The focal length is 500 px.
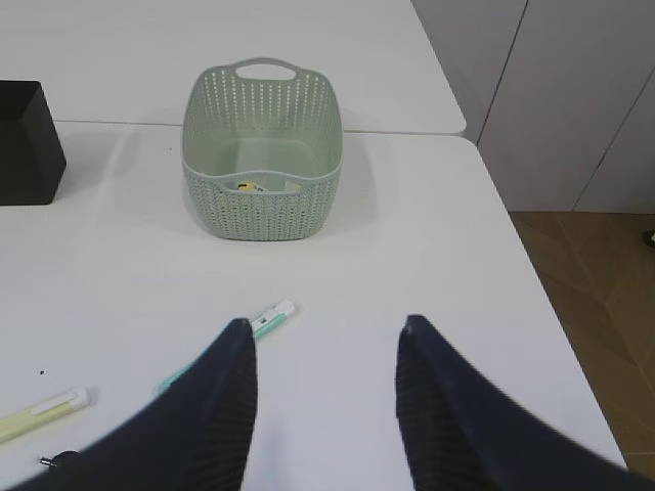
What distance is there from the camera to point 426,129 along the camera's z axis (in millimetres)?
681

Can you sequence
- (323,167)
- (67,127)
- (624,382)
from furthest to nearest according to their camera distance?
(624,382) > (67,127) > (323,167)

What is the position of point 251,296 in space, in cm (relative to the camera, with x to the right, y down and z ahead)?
(-7.1, 6.4, 45.7)

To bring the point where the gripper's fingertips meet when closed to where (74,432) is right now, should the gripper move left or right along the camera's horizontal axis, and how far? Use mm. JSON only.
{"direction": "left", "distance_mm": 180}

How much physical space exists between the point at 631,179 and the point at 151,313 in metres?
1.613

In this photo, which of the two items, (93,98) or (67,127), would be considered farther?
(93,98)

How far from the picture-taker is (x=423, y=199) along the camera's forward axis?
57.3 cm

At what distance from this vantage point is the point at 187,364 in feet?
1.322

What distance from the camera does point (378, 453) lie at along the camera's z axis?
0.365m

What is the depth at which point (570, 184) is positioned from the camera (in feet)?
5.222

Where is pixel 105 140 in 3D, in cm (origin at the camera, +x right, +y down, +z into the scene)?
(-26.9, -10.3, 60.9)

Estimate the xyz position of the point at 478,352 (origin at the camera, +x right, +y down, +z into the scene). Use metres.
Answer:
(0.128, 0.108, 0.432)

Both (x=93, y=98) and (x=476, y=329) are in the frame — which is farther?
(x=93, y=98)

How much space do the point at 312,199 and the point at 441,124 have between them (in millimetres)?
308

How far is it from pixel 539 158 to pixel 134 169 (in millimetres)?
1264

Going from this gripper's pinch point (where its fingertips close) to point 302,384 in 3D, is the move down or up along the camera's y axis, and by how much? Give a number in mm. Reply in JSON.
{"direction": "down", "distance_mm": 99}

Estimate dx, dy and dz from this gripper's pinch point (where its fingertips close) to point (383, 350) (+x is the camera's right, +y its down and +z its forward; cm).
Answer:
(4.7, 8.0, 30.5)

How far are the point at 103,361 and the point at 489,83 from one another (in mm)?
1185

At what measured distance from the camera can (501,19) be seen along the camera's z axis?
1191 millimetres

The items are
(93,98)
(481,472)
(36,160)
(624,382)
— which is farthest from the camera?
(624,382)

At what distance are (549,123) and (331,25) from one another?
799mm

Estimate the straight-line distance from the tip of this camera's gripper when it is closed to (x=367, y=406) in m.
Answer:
0.293

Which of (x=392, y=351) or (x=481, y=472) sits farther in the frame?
(x=392, y=351)

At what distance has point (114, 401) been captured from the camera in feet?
1.238

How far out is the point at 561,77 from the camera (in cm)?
130.4

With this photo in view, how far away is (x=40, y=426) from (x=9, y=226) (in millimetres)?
224

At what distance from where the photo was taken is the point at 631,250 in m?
1.568
